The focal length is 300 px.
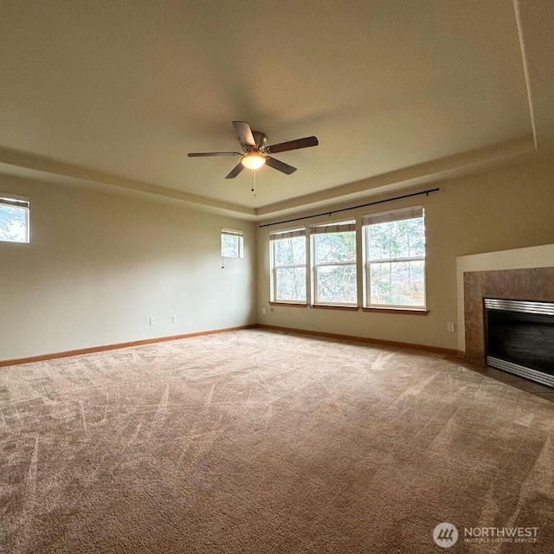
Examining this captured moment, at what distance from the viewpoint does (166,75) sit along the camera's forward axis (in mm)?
2242

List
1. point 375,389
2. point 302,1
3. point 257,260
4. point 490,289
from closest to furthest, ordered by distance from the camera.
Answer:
1. point 302,1
2. point 375,389
3. point 490,289
4. point 257,260

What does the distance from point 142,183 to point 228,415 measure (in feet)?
12.5

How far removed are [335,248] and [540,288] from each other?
311 cm

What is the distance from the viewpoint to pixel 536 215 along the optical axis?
11.6 ft

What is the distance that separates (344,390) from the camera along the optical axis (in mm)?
2875

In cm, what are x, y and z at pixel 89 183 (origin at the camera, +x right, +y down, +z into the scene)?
(-264, -131, 425)

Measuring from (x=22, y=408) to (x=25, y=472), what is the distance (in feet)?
3.81

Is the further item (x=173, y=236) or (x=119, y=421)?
(x=173, y=236)

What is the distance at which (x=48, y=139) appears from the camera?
3.22m

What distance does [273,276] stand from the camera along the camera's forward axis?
6.73 meters

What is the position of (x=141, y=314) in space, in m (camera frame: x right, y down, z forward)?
(-2.29, 0.64, 5.09)

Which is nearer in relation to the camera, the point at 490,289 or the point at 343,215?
the point at 490,289

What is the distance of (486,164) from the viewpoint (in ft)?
11.9

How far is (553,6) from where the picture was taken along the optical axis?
5.13 ft

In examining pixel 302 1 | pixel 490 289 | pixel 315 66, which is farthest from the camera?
pixel 490 289

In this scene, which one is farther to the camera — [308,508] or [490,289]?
[490,289]

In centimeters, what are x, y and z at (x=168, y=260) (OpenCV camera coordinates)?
(-197, -31, 545)

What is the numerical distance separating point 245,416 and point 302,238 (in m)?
4.31

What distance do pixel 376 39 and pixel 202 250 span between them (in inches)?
183

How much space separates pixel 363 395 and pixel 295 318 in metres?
3.50

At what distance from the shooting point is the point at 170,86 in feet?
7.75

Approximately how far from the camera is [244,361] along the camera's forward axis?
395 cm
